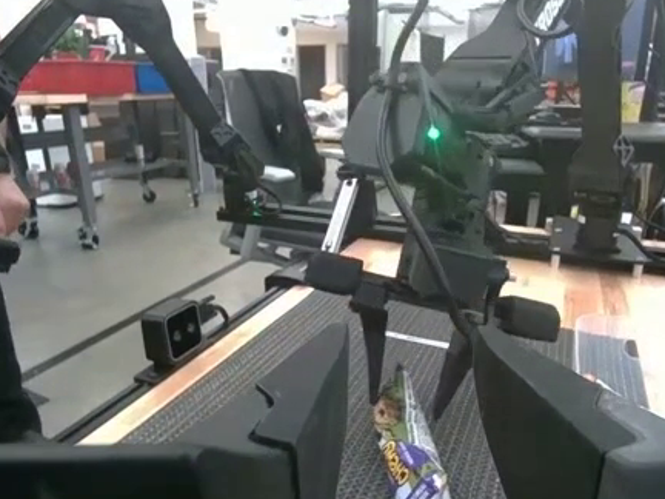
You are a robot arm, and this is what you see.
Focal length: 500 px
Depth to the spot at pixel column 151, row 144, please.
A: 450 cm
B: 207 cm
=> A
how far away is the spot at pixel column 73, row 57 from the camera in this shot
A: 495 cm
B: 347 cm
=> B
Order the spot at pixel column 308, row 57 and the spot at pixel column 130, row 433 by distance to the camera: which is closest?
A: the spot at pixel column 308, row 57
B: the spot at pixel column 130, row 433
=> B
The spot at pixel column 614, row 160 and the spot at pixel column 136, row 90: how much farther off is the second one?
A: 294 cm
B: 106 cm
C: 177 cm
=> A
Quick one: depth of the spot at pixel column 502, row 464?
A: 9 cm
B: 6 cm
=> A
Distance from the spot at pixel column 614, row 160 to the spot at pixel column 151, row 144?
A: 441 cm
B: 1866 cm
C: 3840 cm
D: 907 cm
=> A
